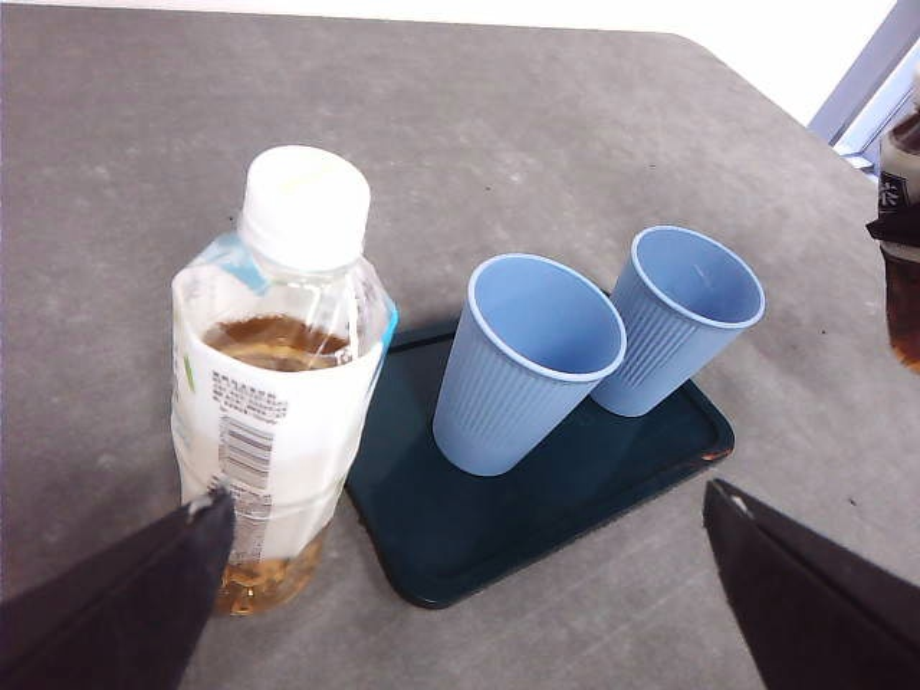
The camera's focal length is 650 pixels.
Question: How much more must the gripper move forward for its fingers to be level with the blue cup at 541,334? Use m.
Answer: 0.241 meters

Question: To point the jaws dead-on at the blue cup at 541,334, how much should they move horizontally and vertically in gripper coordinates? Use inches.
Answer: Right by 1.5 inches / down by 2.0 inches

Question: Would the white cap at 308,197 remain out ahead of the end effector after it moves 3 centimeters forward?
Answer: Yes

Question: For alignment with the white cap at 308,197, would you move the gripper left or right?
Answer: Left

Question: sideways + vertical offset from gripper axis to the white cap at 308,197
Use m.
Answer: Left by 0.040 meters / up by 0.049 meters

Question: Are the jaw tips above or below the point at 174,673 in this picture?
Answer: Above

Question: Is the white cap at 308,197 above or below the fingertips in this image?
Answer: Above

